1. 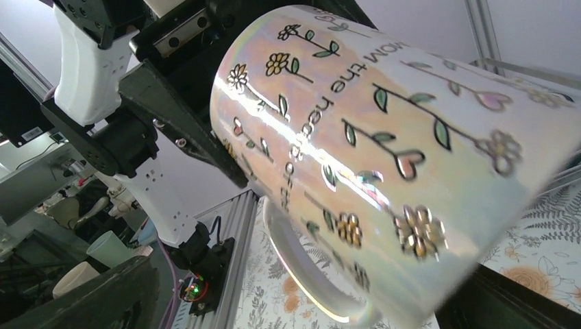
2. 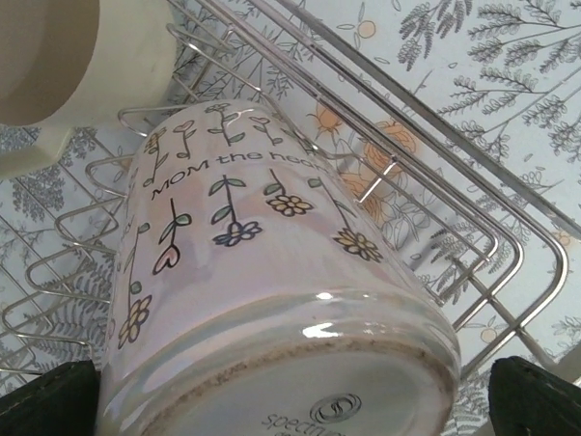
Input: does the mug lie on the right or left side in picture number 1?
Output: Right.
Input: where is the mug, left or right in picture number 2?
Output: Left.
